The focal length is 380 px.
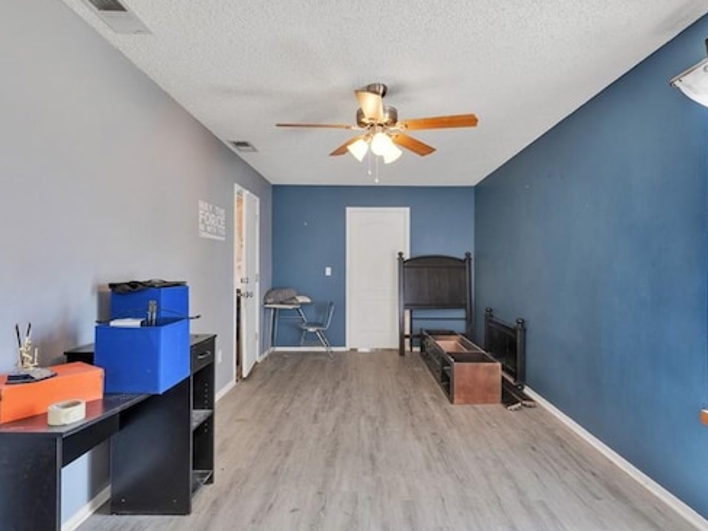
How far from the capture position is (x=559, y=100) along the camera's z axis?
2.61m

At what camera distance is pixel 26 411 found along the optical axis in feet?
4.47

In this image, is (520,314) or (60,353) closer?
(60,353)

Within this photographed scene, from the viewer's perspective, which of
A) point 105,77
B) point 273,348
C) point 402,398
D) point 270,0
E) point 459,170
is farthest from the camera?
point 273,348

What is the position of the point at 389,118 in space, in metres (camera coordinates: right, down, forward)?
(0.23, -0.94, 2.46)

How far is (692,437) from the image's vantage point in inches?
69.2

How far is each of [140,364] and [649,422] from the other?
258cm

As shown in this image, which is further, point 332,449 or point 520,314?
point 520,314

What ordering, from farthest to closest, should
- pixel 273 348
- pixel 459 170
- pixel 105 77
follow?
pixel 273 348 > pixel 459 170 > pixel 105 77

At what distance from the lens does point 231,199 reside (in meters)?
3.88

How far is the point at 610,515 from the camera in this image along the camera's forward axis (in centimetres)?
183

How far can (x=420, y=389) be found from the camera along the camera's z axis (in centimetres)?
379

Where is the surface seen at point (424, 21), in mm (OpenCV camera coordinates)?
(335, -1143, 1797)

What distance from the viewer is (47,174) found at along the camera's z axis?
1.72m

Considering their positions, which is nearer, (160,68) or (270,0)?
(270,0)

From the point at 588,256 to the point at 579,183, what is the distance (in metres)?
0.55

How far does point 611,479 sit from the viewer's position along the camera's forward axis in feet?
6.99

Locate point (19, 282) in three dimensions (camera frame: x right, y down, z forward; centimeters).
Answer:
(-132, 7, 159)

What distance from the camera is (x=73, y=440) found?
1412 millimetres

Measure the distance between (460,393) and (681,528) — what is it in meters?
1.76

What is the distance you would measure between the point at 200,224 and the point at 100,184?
1.15m

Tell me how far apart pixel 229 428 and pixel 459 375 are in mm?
1934

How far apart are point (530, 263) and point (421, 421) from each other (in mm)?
1838
